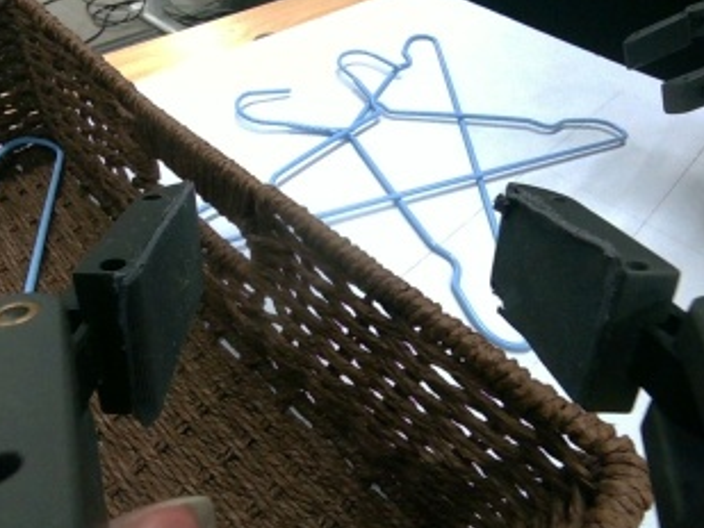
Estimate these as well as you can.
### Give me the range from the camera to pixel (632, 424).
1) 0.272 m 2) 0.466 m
1

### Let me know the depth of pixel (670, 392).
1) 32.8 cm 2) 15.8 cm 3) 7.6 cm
3

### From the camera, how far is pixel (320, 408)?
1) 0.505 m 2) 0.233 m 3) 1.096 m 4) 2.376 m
2

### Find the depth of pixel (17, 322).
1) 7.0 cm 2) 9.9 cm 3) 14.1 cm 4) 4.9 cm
1

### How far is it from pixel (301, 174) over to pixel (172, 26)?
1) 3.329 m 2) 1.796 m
2

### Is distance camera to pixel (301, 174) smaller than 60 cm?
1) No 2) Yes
2

